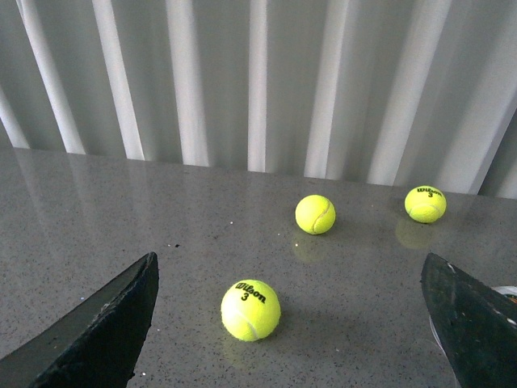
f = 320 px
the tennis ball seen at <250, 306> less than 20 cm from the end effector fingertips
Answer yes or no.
No
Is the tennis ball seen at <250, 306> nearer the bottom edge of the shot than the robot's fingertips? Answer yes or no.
Yes
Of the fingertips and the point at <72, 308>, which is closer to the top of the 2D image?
The fingertips
